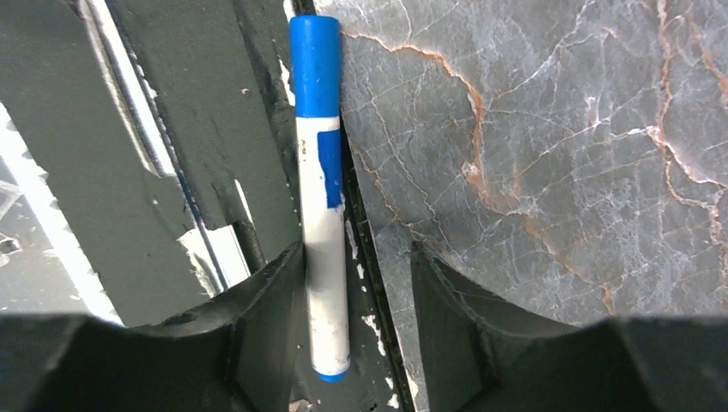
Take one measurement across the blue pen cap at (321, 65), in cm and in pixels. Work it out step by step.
Actual size ≈ 1.5 cm
Edge pixels: (292, 67), (340, 64)
Apparent size = √((340 − 292)² + (67 − 64)²) = 48 px
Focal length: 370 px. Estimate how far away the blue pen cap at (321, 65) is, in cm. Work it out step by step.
Depth = focal length × actual size / apparent size = 370 × 1.5 / 48 = 11.6 cm
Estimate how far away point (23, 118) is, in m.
0.138
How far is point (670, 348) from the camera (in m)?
0.033
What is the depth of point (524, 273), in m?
0.154
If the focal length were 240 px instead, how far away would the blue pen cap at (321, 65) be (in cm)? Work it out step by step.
Depth = focal length × actual size / apparent size = 240 × 1.5 / 48 = 7.5 cm
